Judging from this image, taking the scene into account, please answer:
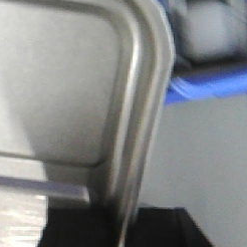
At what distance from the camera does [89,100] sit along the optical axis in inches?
4.85

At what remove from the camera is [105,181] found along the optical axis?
0.405 feet

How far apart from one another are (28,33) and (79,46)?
0.042 feet

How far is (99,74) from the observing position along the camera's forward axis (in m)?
0.121

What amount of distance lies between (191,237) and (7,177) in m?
0.054

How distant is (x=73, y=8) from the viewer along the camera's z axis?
11.7 centimetres

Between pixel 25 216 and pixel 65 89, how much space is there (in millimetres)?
37

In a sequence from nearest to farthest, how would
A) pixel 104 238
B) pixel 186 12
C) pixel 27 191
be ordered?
pixel 104 238 < pixel 27 191 < pixel 186 12

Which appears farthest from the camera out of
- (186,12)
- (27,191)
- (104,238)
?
(186,12)

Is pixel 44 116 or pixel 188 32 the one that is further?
pixel 188 32

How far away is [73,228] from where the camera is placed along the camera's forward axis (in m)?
0.104

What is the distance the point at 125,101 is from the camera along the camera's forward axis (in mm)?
121

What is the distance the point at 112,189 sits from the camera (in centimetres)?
12.1

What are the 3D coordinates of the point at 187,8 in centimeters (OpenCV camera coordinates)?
(3.4, -6.2, 26.7)

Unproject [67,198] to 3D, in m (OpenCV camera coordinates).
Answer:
(-0.014, 0.019, 0.129)

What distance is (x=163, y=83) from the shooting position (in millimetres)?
118

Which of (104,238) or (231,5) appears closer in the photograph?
(104,238)

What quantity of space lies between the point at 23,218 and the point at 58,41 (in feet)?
0.161

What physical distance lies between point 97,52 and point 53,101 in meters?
0.017

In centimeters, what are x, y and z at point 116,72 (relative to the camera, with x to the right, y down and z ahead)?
(-0.2, -1.2, 12.0)

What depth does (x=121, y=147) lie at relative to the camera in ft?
0.402

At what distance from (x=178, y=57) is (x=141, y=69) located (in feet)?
0.494
